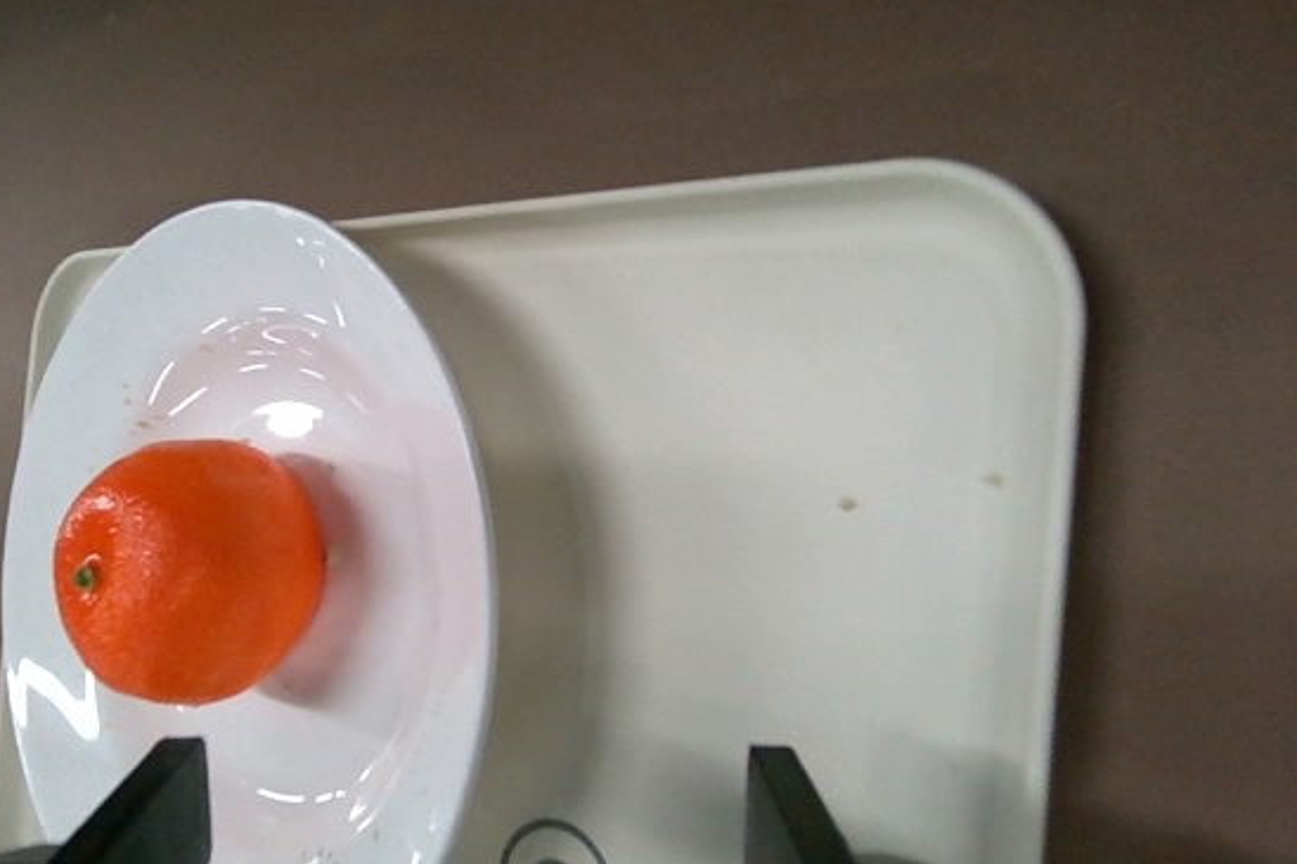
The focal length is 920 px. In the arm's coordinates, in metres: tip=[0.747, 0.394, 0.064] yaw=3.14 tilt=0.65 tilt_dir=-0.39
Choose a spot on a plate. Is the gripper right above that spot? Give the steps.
Plate: pixel (230, 855)
Spot straight below the gripper: (647, 710)
Error right in the image: about -0.143 m
Error up in the image: about -0.056 m
Image right, in the arm's axes = (cos(yaw), sin(yaw)) = (cos(3.14), sin(3.14)) = (-1.000, 0.002)
Image up, in the arm's axes = (-sin(yaw), cos(yaw)) = (-0.002, -1.000)
Move = error right * image right + error up * image up = -0.143 * (-1.000, 0.002) + (-0.056) * (-0.002, -1.000) = (0.143, 0.056) m
Goal = tip + move = (0.747, 0.394) + (0.143, 0.056) = (0.890, 0.450) m
Distance to move = sqrt(0.143^2 + 0.056^2) = 0.154 m
Lined up (within 0.02 m)? 0.154 >= 0.02, so no
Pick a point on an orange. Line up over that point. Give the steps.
Orange: pixel (192, 571)
Spot straight below the gripper: (647, 710)
Error right in the image: about -0.102 m
Error up in the image: about 0.034 m
Image right, in the arm's axes = (cos(yaw), sin(yaw)) = (cos(3.14), sin(3.14)) = (-1.000, 0.002)
Image up, in the arm's axes = (-sin(yaw), cos(yaw)) = (-0.002, -1.000)
Move = error right * image right + error up * image up = -0.102 * (-1.000, 0.002) + 0.034 * (-0.002, -1.000) = (0.102, -0.034) m
Goal = tip + move = (0.747, 0.394) + (0.102, -0.034) = (0.849, 0.360) m
Distance to move = sqrt(0.102^2 + (-0.034)^2) = 0.108 m
Lined up to begin with (within 0.02 m)? 0.108 >= 0.02, so no
